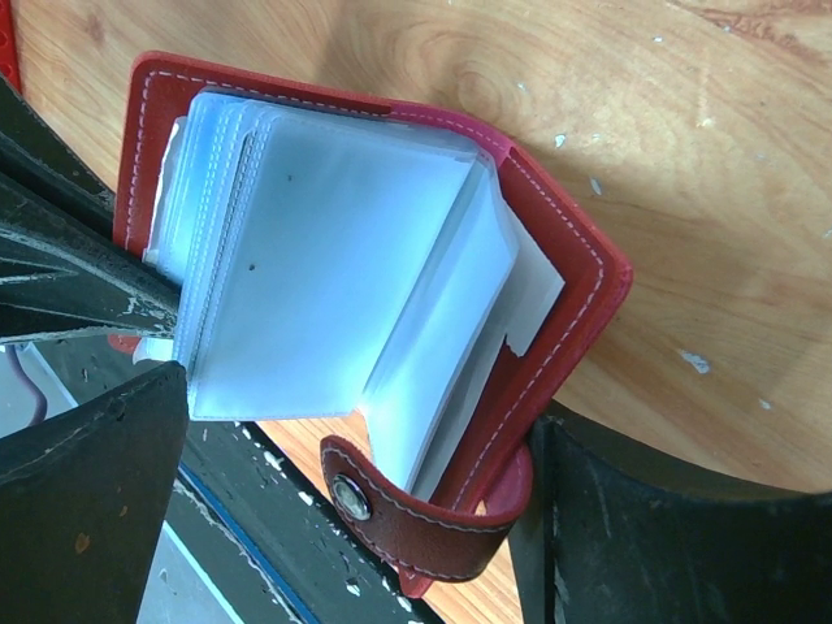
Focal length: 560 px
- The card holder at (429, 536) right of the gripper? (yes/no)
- Yes
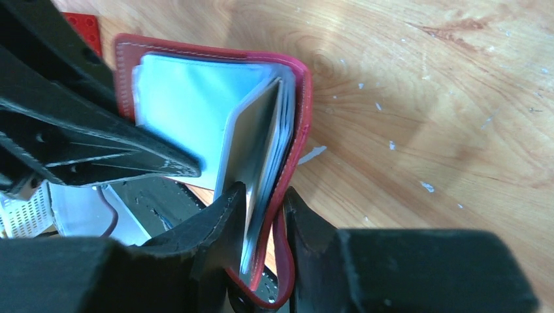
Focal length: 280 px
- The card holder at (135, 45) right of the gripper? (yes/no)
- No
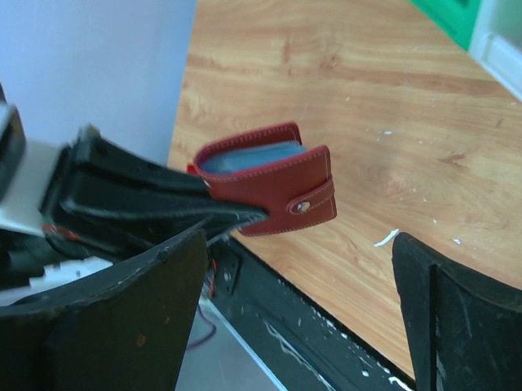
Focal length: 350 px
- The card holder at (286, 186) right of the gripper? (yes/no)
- No
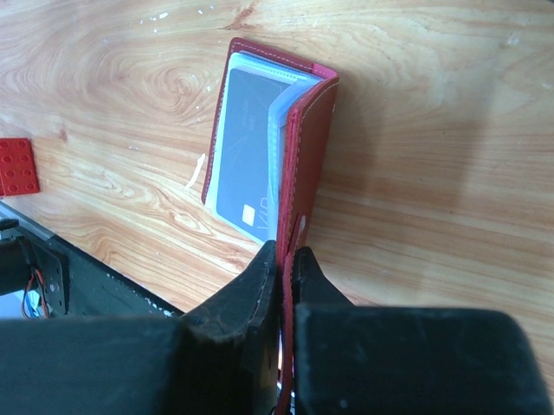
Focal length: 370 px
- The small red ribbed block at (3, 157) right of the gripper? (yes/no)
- No
